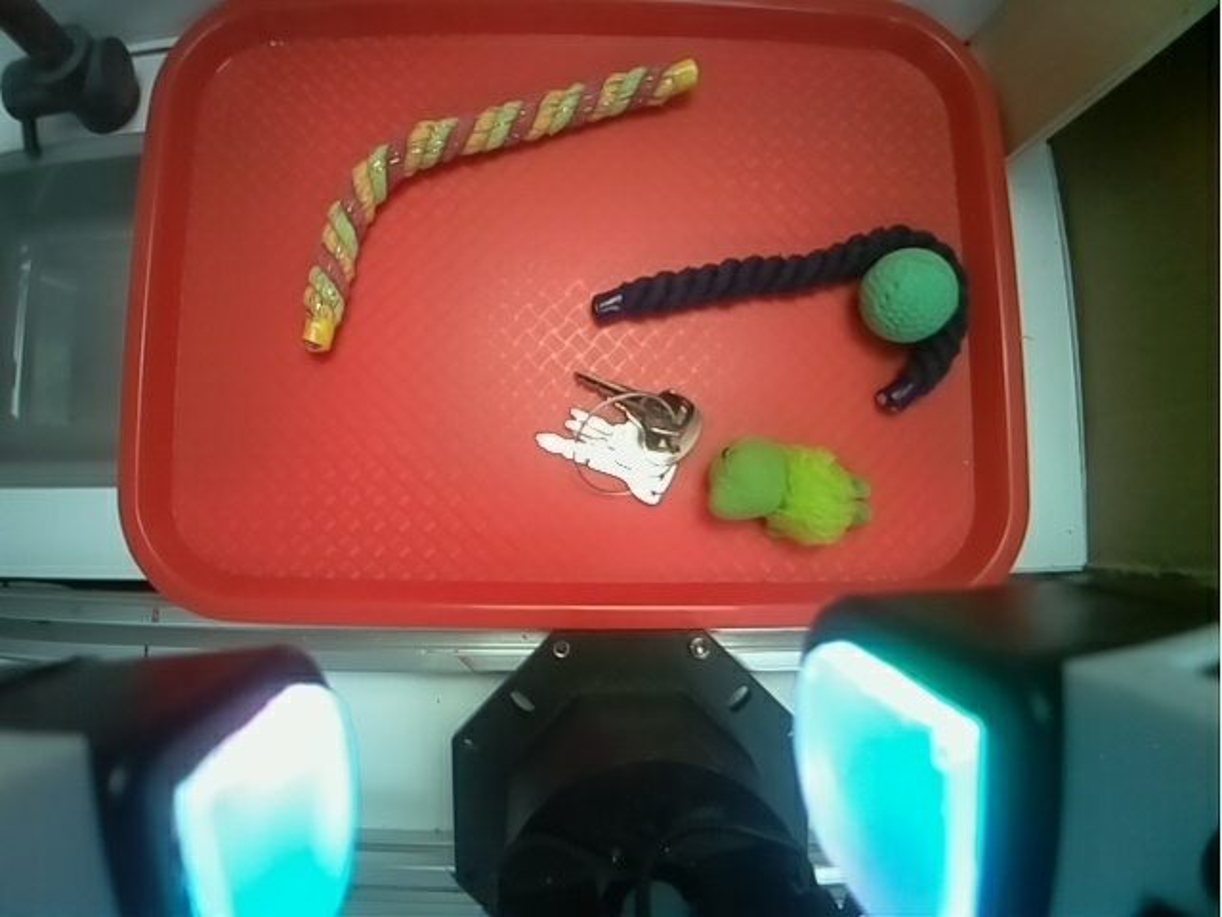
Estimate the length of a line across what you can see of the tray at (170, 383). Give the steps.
True size: about 40.3 cm
Edge pixels: (128, 314), (1016, 314)
Size in pixels = 1016 - 128 = 888 px
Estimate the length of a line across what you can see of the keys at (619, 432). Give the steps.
True size: about 4.2 cm
Edge pixels: (595, 475), (643, 393)
Size in pixels = sqrt((643 - 595)^2 + (475 - 393)^2) = 95 px
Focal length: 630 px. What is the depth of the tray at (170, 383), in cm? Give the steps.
Distance from the camera = focal length * true size / size in pixels = 630 * 40.3 / 888 = 28.6 cm
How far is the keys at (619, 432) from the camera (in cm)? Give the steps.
Distance from the camera = focal length * true size / size in pixels = 630 * 4.2 / 95 = 27.9 cm
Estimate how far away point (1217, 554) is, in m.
0.228
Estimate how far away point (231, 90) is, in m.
0.293
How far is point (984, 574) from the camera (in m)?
0.269
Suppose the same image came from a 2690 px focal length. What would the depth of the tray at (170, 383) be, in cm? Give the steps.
Distance from the camera = focal length * true size / size in pixels = 2690 * 40.3 / 888 = 122.1 cm
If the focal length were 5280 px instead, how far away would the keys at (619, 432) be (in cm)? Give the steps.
Distance from the camera = focal length * true size / size in pixels = 5280 * 4.2 / 95 = 233.4 cm
